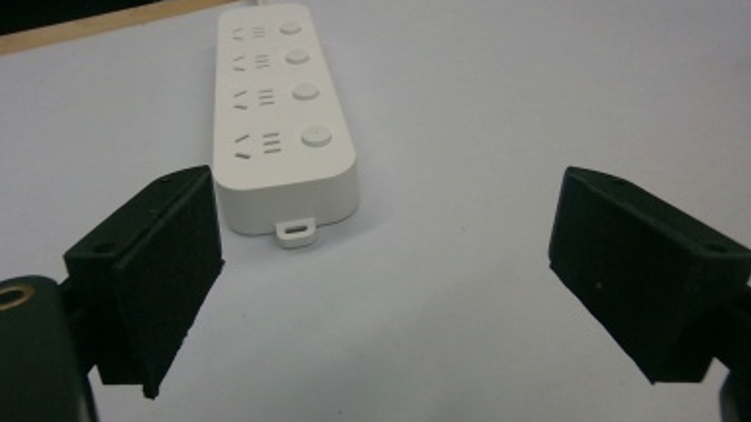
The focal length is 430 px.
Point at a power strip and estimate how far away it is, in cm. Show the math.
Pixel: (283, 146)
Edge pixels: (214, 138), (341, 112)
Size in the image = √((341 − 214)² + (138 − 112)²) = 130 px
Actual size ≈ 6.8 cm
Depth = focal length × actual size ÷ size in the image = 430 × 6.8 ÷ 130 = 22.5 cm
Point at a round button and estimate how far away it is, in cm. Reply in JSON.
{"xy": [318, 134], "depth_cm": 21.5}
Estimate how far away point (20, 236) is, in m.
0.22
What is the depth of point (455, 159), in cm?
25.1
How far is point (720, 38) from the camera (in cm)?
35.0
